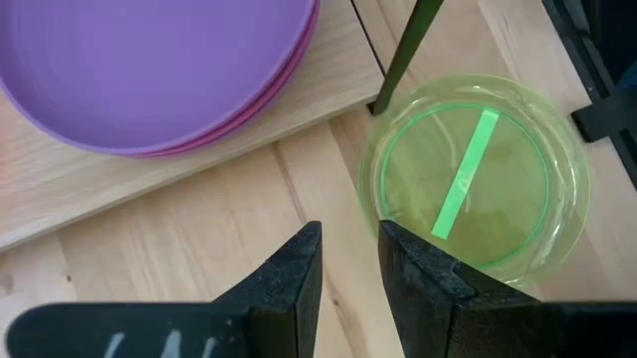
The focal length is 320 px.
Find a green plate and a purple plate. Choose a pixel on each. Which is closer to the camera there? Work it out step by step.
Green plate: at (474, 168), depth: about 23.4 cm
Purple plate: at (131, 74), depth: about 20.4 cm
Compare the depths: 20.4 < 23.4
Answer: purple plate
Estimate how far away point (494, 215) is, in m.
0.230
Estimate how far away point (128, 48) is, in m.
0.207
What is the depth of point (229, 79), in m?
0.190
